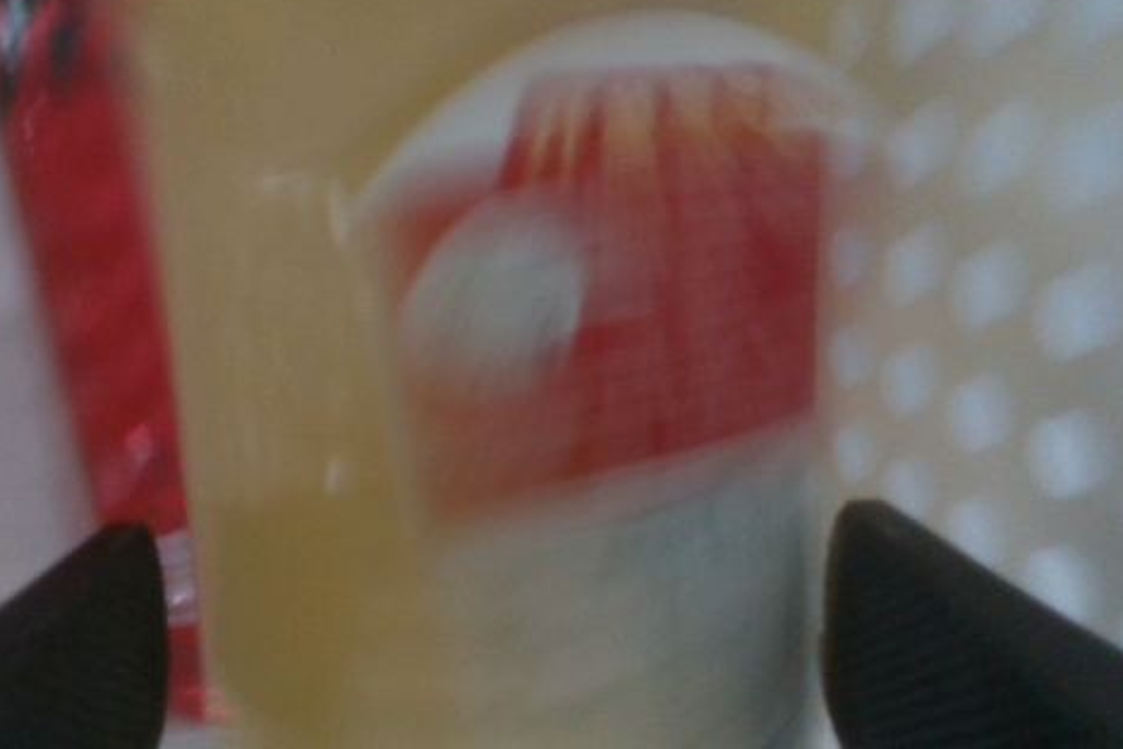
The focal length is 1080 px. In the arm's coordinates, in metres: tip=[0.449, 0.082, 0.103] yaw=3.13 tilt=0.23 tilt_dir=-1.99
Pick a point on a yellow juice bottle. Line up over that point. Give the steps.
Yellow juice bottle: at (504, 343)
Where the gripper would land: (444, 405)
Offset right in the image ≈ 0.012 m
Offset up in the image ≈ 0.011 m
Image right, in the arm's axes = (cos(yaw), sin(yaw)) = (cos(3.13), sin(3.13)) = (-1.000, 0.012)
Image up, in the arm's axes = (-sin(yaw), cos(yaw)) = (-0.012, -1.000)
Move = offset right * image right + offset up * image up = 0.012 * (-1.000, 0.012) + 0.011 * (-0.012, -1.000) = (-0.012, -0.011) m
Goal = tip + move = (0.449, 0.082) + (-0.012, -0.011) = (0.437, 0.071) m
Length of the move = sqrt((-0.012)^2 + (-0.011)^2) = 0.016 m
Lined up before the move (within 0.02 m)? 0.016 < 0.02, so yes
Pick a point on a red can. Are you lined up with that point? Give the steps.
Red can: at (49, 199)
Where the gripper would land: (444, 405)
Offset right in the image ≈ -0.067 m
Offset up in the image ≈ 0.041 m
Image right, in the arm's axes = (cos(yaw), sin(yaw)) = (cos(3.13), sin(3.13)) = (-1.000, 0.012)
Image up, in the arm's axes = (-sin(yaw), cos(yaw)) = (-0.012, -1.000)
Move = offset right * image right + offset up * image up = -0.067 * (-1.000, 0.012) + 0.041 * (-0.012, -1.000) = (0.067, -0.042) m
Goal = tip + move = (0.449, 0.082) + (0.067, -0.042) = (0.516, 0.040) m
Length of the move = sqrt(0.067^2 + (-0.042)^2) = 0.079 m
Lined up (within 0.02 m)? 0.079 >= 0.02, so no
